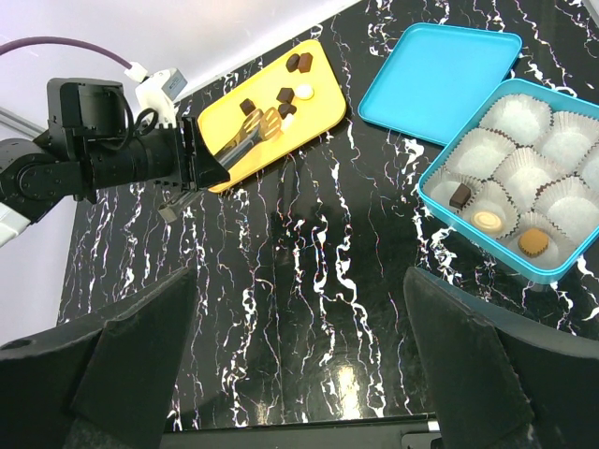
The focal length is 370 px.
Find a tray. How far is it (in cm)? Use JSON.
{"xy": [442, 69], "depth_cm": 55.8}
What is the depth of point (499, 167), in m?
0.44
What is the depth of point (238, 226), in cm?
65.5
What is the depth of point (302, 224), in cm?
59.1
